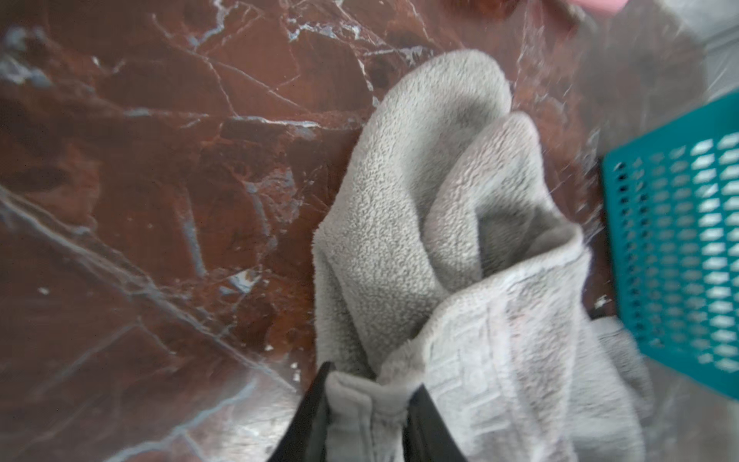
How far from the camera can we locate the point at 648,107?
34.2 centimetres

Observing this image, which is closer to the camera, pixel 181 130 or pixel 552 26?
pixel 181 130

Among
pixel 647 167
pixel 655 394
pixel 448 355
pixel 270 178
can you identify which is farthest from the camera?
pixel 655 394

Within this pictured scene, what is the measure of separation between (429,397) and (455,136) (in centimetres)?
11.7

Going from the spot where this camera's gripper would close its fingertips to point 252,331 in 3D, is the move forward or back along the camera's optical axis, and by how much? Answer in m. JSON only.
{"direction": "forward", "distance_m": 0.029}

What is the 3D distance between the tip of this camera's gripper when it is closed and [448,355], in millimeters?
32

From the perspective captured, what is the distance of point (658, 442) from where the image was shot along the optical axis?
0.304 m

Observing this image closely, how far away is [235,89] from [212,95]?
0.011 meters

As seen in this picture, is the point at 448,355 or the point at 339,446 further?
the point at 448,355

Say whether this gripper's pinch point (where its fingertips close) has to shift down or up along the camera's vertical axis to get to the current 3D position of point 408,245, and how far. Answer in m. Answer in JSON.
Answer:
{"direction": "up", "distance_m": 0.045}

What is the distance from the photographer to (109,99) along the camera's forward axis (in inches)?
4.14

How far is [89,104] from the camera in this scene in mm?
102

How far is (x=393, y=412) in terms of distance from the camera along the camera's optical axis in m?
0.070

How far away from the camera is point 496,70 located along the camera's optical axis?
14.0 cm

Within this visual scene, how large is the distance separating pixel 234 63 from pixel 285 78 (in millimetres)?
24

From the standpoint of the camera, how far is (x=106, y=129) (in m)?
0.104

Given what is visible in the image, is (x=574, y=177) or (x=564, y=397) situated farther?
(x=574, y=177)

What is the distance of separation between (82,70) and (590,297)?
1.274 ft

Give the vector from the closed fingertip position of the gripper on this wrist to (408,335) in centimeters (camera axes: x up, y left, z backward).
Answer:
(1.3, -1.6, -0.4)

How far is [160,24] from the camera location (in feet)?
0.374

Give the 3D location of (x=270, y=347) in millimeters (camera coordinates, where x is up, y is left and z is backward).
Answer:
(-53, 47, -126)

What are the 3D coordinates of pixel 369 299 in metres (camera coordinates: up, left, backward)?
(-0.025, -0.001, -0.101)

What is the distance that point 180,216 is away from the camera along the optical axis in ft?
0.372

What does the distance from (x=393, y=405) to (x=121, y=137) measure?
13.9cm

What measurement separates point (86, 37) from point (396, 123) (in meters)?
0.129

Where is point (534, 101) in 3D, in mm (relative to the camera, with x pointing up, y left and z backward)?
(107, -149, -231)

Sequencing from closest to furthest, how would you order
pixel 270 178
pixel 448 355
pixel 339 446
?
pixel 339 446 < pixel 448 355 < pixel 270 178
